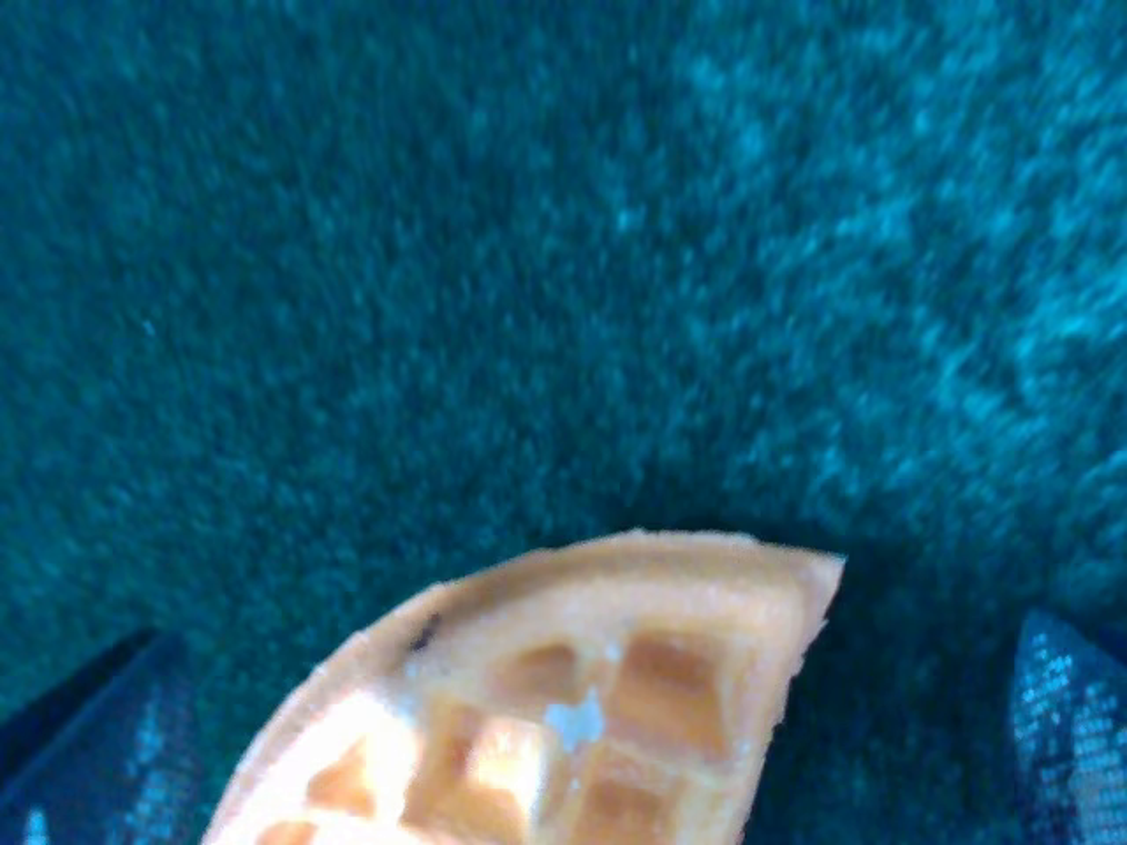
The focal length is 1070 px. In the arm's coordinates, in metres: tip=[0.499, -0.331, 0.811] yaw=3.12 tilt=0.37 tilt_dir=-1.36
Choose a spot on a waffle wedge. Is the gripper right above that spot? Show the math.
Waffle wedge: pixel (548, 722)
Spot straight below the gripper: (596, 629)
Offset right in the picture ≈ -0.007 m
Offset up in the picture ≈ -0.013 m
Picture right, in the arm's axes = (cos(yaw), sin(yaw)) = (cos(3.12), sin(3.12)) = (-1.000, 0.022)
Picture up, in the arm's axes = (-sin(yaw), cos(yaw)) = (-0.022, -1.000)
Move = offset right × picture right + offset up × picture up = -0.007 × (-1.000, 0.022) + (-0.013) × (-0.022, -1.000) = (0.007, 0.013) m
Target = tip + move = (0.499, -0.331) + (0.007, 0.013) = (0.506, -0.318) m
Distance to move = √(0.007² + 0.013²) = 0.015 m
Lined up (within 0.02 m)? 0.015 < 0.02, so yes
